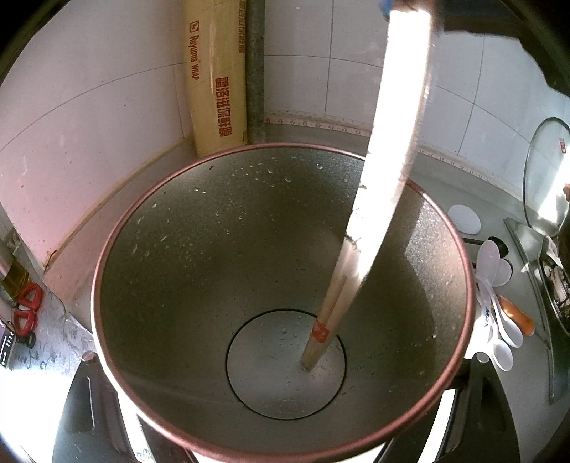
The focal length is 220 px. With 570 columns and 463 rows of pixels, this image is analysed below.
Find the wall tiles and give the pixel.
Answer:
(89,107)

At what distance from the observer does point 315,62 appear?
0.30 meters

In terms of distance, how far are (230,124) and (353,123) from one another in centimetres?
23.3

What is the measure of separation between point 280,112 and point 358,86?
0.546 feet

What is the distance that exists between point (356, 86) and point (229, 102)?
230 mm

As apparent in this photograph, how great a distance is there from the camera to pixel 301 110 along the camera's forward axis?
0.38m

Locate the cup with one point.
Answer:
(221, 271)

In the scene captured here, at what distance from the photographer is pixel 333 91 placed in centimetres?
32.7

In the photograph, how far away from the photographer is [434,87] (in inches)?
9.61

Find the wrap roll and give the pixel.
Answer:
(216, 82)

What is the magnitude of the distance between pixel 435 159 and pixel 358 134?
16.3 centimetres

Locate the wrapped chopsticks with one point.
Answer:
[388,171]

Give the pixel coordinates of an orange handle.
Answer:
(517,315)

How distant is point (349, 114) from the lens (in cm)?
34.8

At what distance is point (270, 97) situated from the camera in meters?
0.37

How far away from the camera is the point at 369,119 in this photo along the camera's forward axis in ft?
1.12

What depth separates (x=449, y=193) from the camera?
36.1 centimetres

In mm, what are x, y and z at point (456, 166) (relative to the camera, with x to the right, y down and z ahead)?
(343, -154, 321)

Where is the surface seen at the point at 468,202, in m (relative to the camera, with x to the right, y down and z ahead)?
(0.400, -0.088, 0.350)
